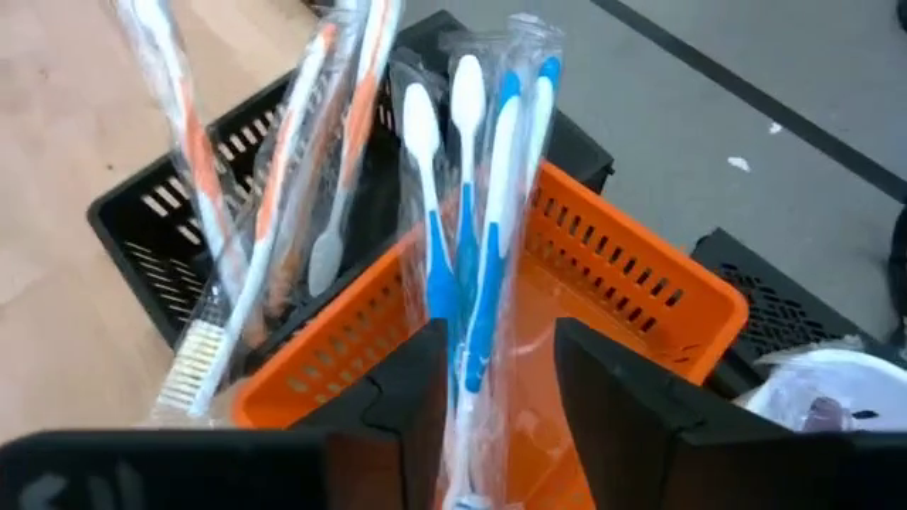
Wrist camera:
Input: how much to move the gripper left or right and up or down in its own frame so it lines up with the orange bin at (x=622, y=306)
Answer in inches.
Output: Right 2.6 in and down 1.5 in.
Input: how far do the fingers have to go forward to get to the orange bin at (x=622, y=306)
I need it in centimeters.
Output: 9.3 cm.
